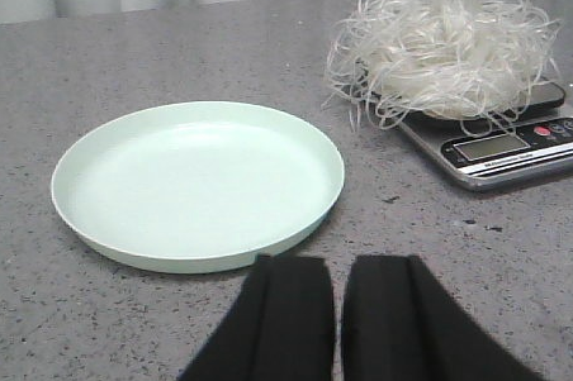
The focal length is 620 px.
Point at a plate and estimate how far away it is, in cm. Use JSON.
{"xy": [195, 182], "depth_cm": 42.1}
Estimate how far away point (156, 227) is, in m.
0.379
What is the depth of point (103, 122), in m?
0.492
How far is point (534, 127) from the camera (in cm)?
47.6
